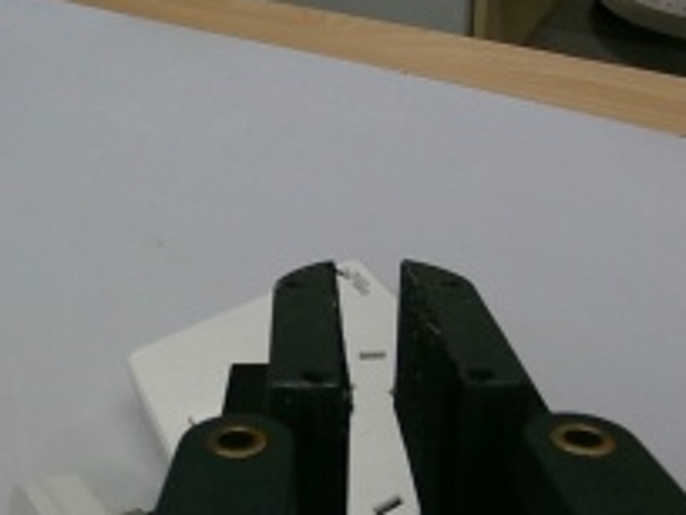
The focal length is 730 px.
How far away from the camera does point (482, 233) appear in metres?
0.296

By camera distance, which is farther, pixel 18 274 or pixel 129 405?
pixel 18 274

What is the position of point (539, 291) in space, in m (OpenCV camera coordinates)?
(0.071, 0.012, 0.270)

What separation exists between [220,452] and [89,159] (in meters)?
0.312

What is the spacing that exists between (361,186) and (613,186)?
0.106m

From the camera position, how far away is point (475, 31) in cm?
146.9

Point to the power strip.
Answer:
(223, 361)

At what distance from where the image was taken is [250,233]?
0.992 feet

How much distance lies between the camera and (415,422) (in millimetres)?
91

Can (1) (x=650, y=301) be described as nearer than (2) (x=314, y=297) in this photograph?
No

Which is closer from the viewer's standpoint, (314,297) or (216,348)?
(314,297)

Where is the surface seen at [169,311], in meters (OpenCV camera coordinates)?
(-0.065, 0.020, 0.270)

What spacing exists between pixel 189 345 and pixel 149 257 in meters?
0.080

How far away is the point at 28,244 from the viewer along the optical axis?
30.4cm

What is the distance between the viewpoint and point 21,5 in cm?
50.4

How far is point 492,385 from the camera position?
7.5 cm

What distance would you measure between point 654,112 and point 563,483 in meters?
0.371

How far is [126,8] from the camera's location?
1.762 ft
